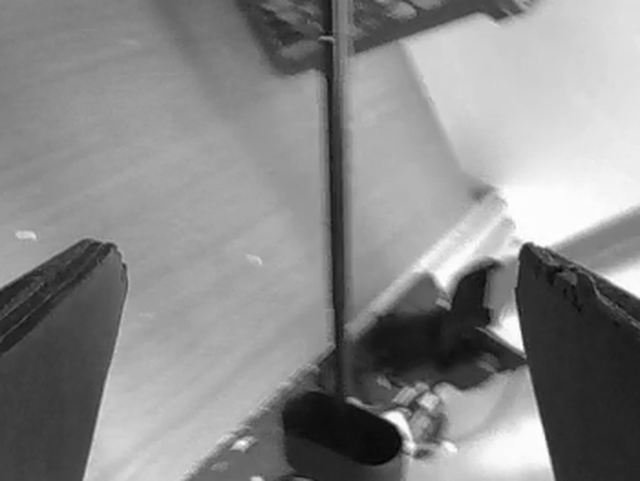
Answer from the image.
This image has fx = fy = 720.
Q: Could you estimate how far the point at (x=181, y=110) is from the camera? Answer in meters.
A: Approximately 0.548 meters
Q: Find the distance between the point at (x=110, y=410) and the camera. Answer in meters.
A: Approximately 0.462 meters
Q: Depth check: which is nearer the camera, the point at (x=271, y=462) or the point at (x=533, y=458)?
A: The point at (x=271, y=462)
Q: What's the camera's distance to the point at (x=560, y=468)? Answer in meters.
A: Approximately 0.125 meters
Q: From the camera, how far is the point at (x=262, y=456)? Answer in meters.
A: Approximately 0.539 meters
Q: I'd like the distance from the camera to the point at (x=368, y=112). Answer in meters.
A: Approximately 0.723 meters
